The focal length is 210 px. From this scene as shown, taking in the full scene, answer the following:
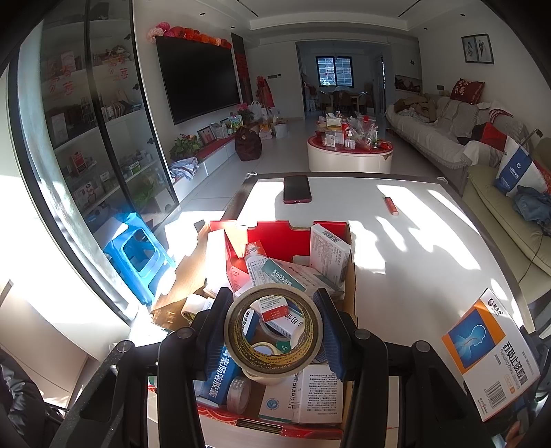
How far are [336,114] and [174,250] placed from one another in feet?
6.34

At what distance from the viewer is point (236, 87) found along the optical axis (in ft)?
9.61

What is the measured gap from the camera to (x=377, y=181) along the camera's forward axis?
23.80 inches

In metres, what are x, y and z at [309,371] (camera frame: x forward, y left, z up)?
(0.180, -0.038, -0.134)

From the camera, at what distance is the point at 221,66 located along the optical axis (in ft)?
7.58

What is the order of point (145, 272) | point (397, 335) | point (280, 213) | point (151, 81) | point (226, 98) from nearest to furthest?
point (397, 335) → point (280, 213) → point (145, 272) → point (151, 81) → point (226, 98)

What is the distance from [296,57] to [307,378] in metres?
5.74

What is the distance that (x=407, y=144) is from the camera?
2.59 meters

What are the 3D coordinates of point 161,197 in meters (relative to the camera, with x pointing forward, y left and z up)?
(1.559, 0.917, 0.335)

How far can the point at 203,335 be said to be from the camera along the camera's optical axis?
0.07 m

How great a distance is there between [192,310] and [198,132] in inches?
99.48

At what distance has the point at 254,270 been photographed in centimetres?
29.5

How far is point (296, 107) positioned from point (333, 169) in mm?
4050

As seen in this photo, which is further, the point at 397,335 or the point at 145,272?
the point at 145,272

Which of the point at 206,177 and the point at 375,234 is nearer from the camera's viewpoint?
the point at 375,234

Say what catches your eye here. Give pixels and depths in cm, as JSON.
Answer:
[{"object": "small red tube", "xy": [391, 205], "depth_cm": 48.2}, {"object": "blue stool", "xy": [138, 255], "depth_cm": 121.7}, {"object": "dark phone", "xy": [297, 188], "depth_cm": 59.9}, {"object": "white table", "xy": [414, 262], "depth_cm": 34.3}, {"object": "red cardboard box", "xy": [276, 233], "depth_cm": 35.4}]

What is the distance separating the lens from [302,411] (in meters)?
0.15

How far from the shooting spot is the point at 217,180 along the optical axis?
7.168 feet
